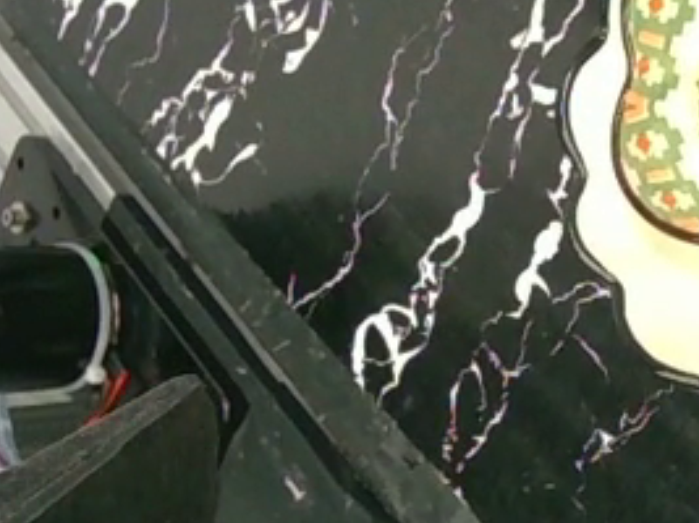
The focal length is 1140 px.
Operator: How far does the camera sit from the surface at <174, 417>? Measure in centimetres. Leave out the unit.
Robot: 13.5
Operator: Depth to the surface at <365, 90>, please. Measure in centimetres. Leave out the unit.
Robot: 41.1
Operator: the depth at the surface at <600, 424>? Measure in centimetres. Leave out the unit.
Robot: 33.8
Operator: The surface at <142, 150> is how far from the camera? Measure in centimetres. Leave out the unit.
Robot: 51.1
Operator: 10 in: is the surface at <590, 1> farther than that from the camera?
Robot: yes
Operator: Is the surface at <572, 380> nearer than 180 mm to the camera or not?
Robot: no
